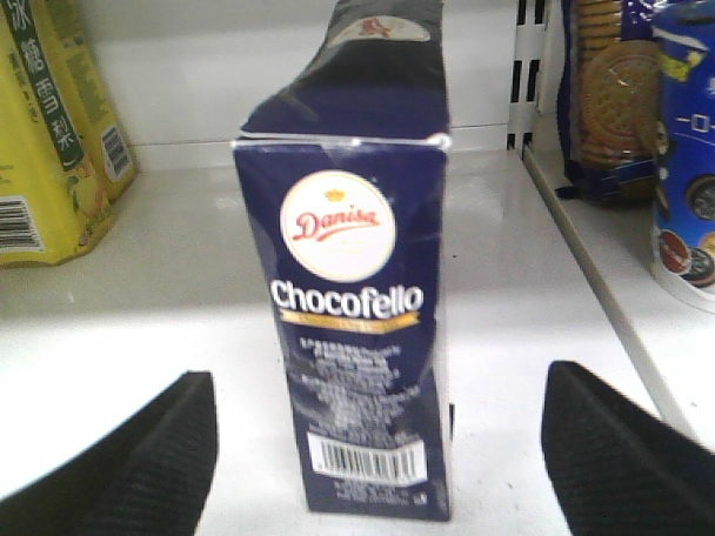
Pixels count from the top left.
**As viewed from the wrist camera, by how much is the cookie pack at pixel (612, 95) above or below the gripper's line (centimetres)? No need to be exact.**
up: 4 cm

**In the tool frame, where vertically is the blue tub at pixel (706, 152) compared with the gripper's line of pointing (centimetres)? No need to be exact.**
up: 3 cm

**if the hand moves 9 cm straight ahead, does it still fall short of the cookie pack at pixel (612, 95)
(Y/N)**
Y

**Left/right offset of the blue tub at pixel (706, 152) with respect to the end effector (centimetres)? No need to be exact.**
right: 12 cm

**Distance the end effector must still advance to draw level with the blue tub at pixel (706, 152) (centimetres)? No need to be exact.**
11 cm

**Identify whether the cookie pack at pixel (612, 95) is left or right of the gripper in the image.**
right

